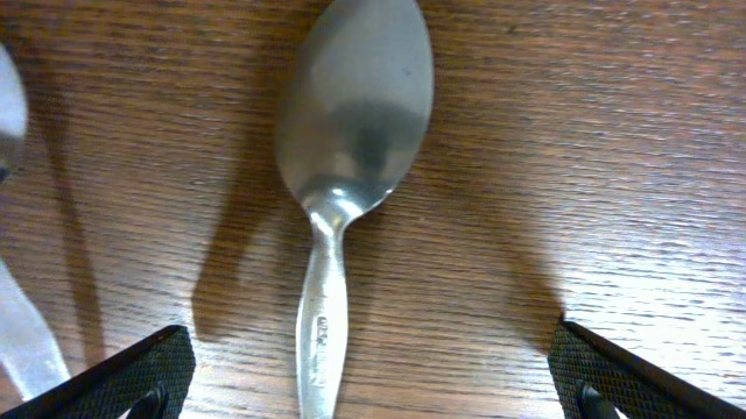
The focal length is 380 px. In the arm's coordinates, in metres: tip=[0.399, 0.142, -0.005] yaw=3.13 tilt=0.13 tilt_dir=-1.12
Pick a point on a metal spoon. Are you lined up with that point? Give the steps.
Metal spoon: at (358, 100)
Spot straight below the gripper: (371, 333)
Gap right in the picture ≈ -0.003 m
Gap up in the picture ≈ 0.059 m
Picture right, in the arm's axes = (cos(yaw), sin(yaw)) = (cos(3.13), sin(3.13)) = (-1.000, 0.012)
Picture up, in the arm's axes = (-sin(yaw), cos(yaw)) = (-0.012, -1.000)
Move = gap right × picture right + gap up × picture up = -0.003 × (-1.000, 0.012) + 0.059 × (-0.012, -1.000) = (0.002, -0.059) m
Target = tip + move = (0.399, 0.142) + (0.002, -0.059) = (0.401, 0.083) m
Length of the move = √(0.002² + (-0.059)²) = 0.059 m
Lined up (within 0.02 m)? 0.059 ≥ 0.02, so no
